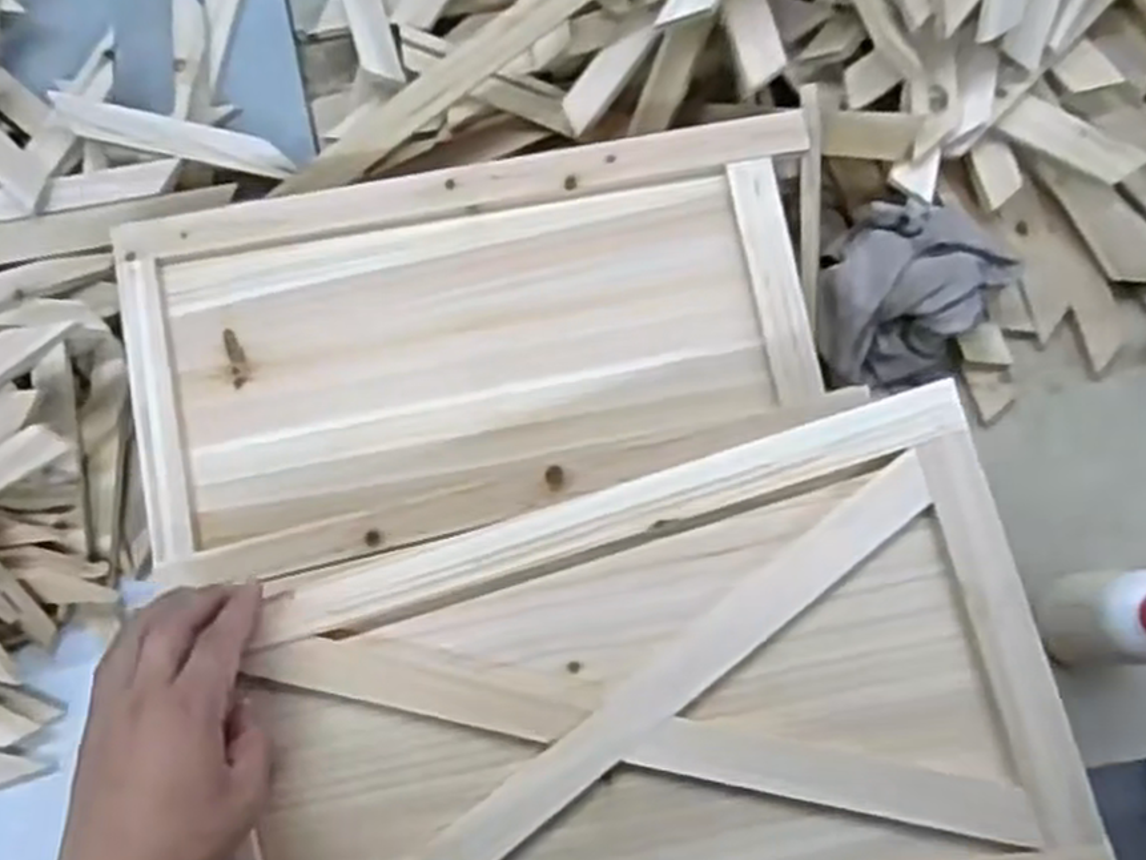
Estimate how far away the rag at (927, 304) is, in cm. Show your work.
Edges: (819, 279), (1014, 279)
True size ~ 12.9 cm
Size in the image = 1014 - 819 = 195 px
Focal length ~ 1020 px
Distance = focal length * true size / size in the image = 1020 * 12.9 / 195 = 67.5 cm
